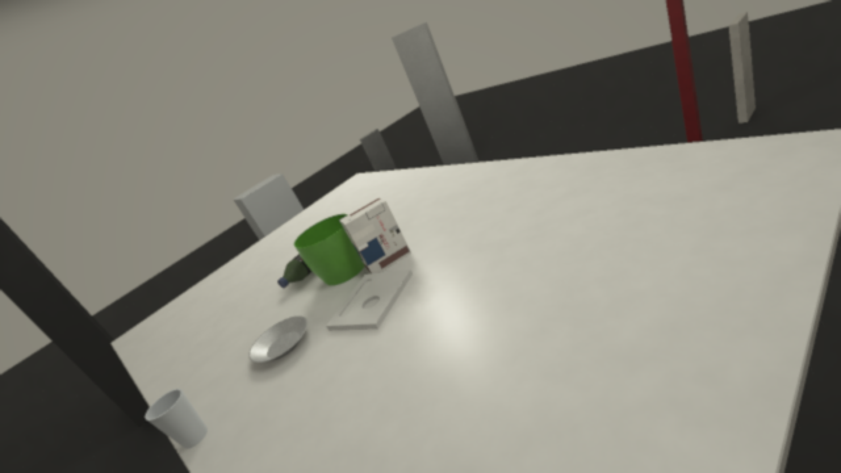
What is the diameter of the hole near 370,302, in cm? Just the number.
4.4
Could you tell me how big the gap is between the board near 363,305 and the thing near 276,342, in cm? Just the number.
4.4
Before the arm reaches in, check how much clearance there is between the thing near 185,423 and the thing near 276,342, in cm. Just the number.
13.8
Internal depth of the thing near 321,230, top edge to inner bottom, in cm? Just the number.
13.1
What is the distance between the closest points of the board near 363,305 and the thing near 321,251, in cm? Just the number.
4.8
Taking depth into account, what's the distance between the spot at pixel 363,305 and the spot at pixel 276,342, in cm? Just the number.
22.2
